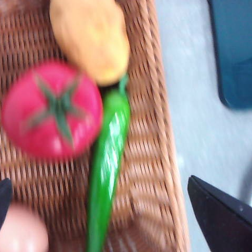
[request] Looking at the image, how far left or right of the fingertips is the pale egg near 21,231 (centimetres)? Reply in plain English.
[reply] Taken left-right from the claw, the pale egg near 21,231 is located 7.0 cm left.
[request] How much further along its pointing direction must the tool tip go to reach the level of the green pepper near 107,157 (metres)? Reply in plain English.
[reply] For the fingertips to be even with the green pepper near 107,157, the arm must advance 0.095 m.
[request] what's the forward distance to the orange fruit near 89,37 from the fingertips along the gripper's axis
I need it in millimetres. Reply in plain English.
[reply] The fingertips would draw even with the orange fruit near 89,37 after a forward move of 107 mm.
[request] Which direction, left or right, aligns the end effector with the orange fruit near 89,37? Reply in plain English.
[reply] Horizontally, the orange fruit near 89,37 is offset from the gripper to the left.
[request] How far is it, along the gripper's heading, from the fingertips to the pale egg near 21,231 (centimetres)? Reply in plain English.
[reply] The fingertips would draw even with the pale egg near 21,231 after a forward move of 5.7 cm.
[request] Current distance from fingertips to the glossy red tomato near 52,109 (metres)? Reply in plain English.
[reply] From the end effector fingertips to the glossy red tomato near 52,109 it is 0.081 m.
